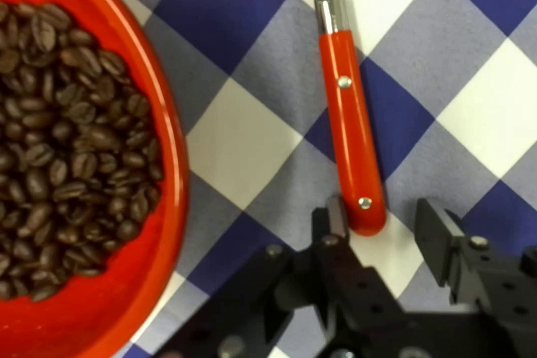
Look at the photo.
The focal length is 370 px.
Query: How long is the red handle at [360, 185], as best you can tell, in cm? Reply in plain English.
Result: A ruler laid along the red handle at [360, 185] would read about 8.5cm.
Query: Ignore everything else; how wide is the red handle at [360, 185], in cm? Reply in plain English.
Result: The real-world width of the red handle at [360, 185] is close to 1.6cm.
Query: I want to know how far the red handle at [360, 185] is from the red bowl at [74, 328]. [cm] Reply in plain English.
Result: As the crow flies, the red handle at [360, 185] to the red bowl at [74, 328] is 12.7cm.
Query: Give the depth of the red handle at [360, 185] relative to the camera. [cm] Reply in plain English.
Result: The red handle at [360, 185] lies at roughly 15.5cm from the camera.
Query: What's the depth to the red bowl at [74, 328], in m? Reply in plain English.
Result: Measured from the camera, the red bowl at [74, 328] is 0.145m away.
